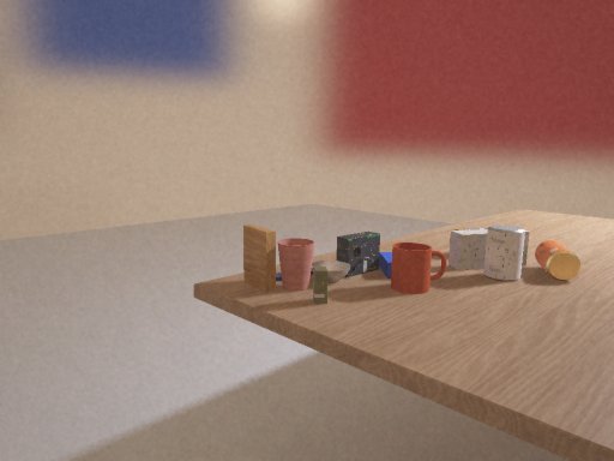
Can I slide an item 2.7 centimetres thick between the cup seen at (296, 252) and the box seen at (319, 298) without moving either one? Yes
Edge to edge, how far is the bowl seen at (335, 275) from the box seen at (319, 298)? 7.1 centimetres
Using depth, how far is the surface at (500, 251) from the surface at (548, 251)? 13.2 centimetres
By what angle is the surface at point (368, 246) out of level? 90°
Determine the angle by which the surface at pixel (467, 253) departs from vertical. 0°
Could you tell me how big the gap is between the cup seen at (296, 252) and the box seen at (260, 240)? 0.8 centimetres
